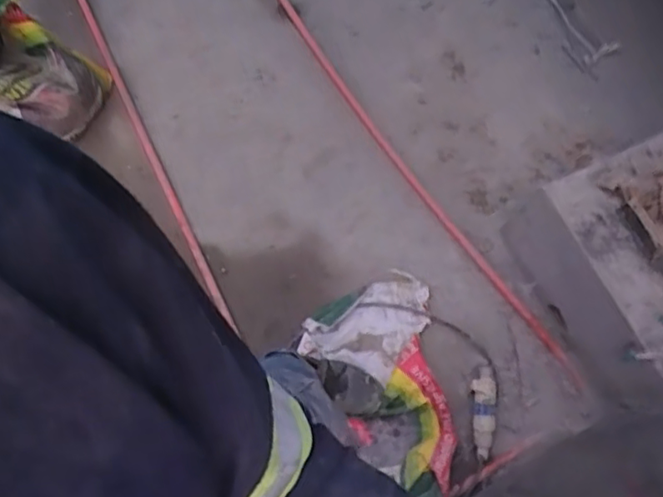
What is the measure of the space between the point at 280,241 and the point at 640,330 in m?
0.84

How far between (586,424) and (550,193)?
0.52 meters

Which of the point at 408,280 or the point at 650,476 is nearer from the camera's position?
the point at 650,476

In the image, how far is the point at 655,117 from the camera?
1730 millimetres

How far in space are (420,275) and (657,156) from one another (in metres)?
0.58

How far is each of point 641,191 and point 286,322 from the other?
84.7 cm

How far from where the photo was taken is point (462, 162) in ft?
5.47

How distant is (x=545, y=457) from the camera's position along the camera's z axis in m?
1.33

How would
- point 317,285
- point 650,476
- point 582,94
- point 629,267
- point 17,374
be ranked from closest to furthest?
1. point 17,374
2. point 650,476
3. point 629,267
4. point 317,285
5. point 582,94

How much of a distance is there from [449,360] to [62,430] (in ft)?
4.26

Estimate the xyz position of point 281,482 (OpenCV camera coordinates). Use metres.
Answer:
(-0.026, 0.121, 0.315)

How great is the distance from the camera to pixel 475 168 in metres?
1.67

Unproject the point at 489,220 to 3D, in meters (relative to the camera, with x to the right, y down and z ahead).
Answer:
(0.411, -0.073, 1.584)

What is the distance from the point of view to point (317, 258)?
1.57 m

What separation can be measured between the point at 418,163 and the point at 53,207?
1.51m

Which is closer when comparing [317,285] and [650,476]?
[650,476]

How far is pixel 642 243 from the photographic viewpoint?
123.5cm

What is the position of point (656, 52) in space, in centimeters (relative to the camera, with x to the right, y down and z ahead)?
(93.7, -56.3, 174.0)

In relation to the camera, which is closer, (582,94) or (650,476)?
(650,476)

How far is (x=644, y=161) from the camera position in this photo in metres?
1.28

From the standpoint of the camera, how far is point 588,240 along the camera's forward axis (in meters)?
1.24

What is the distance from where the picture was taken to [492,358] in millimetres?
1424

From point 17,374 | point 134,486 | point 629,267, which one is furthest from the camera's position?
point 629,267
